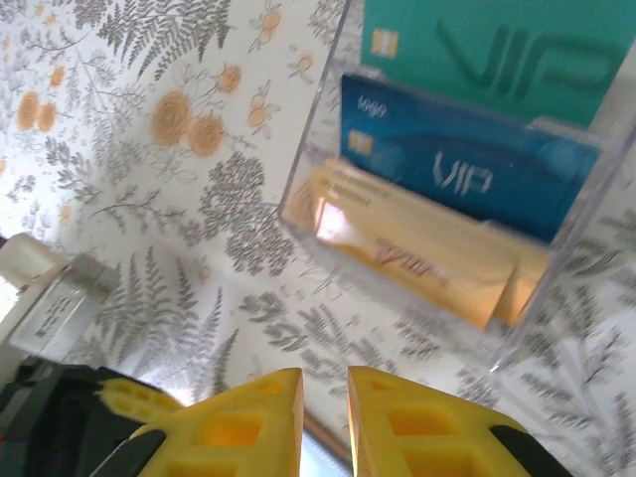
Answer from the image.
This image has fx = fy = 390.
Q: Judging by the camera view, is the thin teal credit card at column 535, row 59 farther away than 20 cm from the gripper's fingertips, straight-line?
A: no
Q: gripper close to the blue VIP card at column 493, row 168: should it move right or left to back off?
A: left
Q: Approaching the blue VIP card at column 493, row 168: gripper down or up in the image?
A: up
